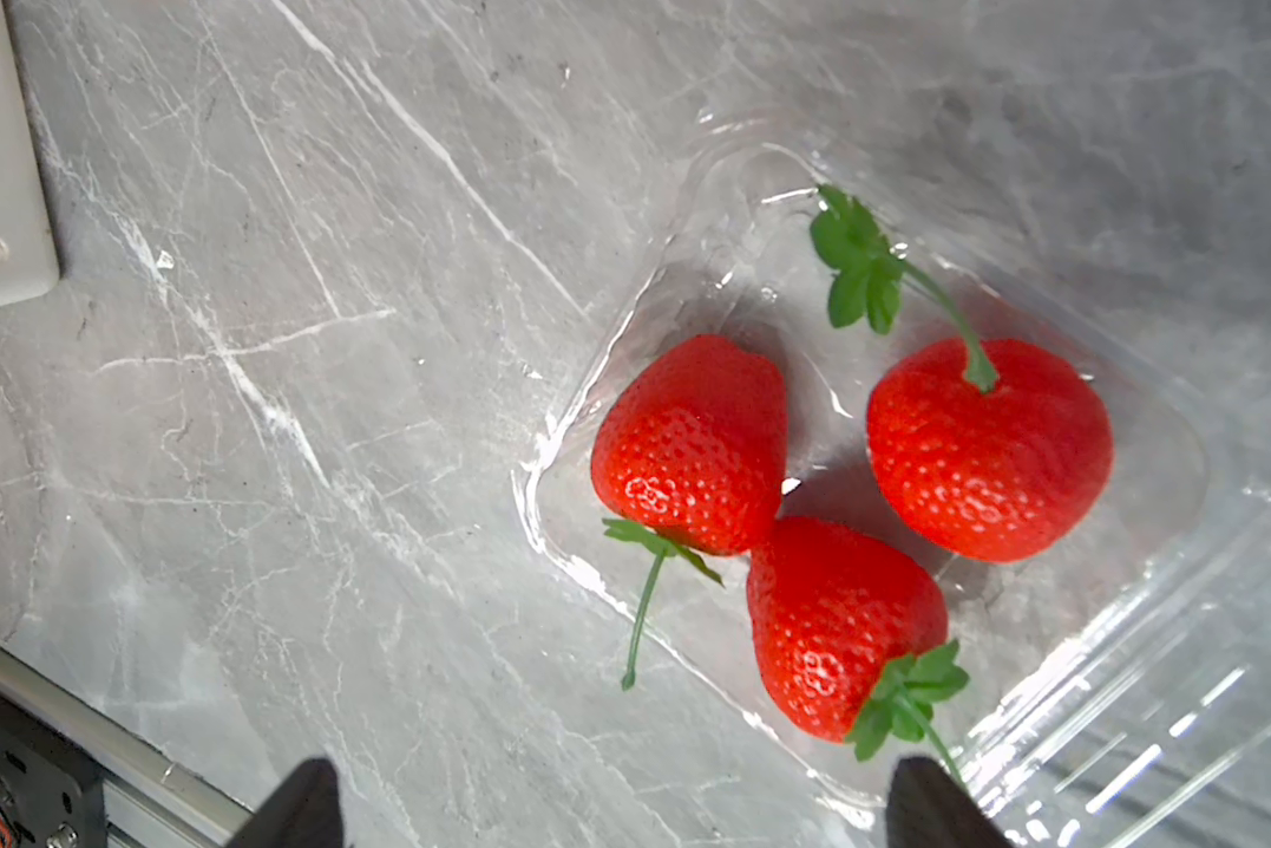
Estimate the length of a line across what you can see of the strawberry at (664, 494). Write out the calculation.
True size: about 3.6 cm
Endpoints: (597, 435), (731, 554)
Size in pixels = sqrt((731 - 597)^2 + (554 - 435)^2) = 179 px
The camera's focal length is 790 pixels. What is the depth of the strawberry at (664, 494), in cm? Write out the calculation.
Distance = focal length * true size / size in pixels = 790 * 3.6 / 179 = 15.9 cm
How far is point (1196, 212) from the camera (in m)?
0.140
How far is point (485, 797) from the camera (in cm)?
24.9
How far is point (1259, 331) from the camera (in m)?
0.140
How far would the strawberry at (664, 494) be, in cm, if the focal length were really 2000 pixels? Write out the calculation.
Distance = focal length * true size / size in pixels = 2000 * 3.6 / 179 = 40.2 cm
